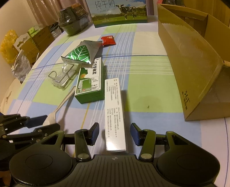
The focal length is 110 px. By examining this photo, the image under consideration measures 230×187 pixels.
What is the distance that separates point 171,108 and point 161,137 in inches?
4.52

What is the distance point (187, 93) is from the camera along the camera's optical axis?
14.7cm

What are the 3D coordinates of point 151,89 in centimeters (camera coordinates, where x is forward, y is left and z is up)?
(21.0, -7.5, 2.0)

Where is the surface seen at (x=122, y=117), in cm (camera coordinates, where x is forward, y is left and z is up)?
(14.7, -1.1, -2.4)

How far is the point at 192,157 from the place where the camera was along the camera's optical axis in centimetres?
4.6

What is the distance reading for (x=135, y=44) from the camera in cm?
31.1

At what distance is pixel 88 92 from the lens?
0.20 metres

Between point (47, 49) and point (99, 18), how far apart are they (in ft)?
1.08

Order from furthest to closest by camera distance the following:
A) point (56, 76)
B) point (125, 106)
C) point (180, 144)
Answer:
point (56, 76) > point (125, 106) > point (180, 144)

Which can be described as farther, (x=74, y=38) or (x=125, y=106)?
(x=74, y=38)

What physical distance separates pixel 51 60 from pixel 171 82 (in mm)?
452

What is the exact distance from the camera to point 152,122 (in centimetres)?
17.3

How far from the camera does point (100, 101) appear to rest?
8.56 inches

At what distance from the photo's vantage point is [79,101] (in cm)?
21.8

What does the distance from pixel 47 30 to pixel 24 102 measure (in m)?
1.23

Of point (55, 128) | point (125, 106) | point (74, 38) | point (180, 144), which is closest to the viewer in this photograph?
point (180, 144)

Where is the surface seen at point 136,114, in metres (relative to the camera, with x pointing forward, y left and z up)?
(0.188, -0.039, -0.026)

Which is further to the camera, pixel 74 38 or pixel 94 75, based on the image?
pixel 74 38

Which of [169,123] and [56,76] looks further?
[56,76]

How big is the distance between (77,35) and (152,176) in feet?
2.00

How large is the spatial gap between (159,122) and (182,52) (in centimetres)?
13.0

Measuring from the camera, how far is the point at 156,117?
17.6 cm

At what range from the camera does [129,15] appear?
1.280ft
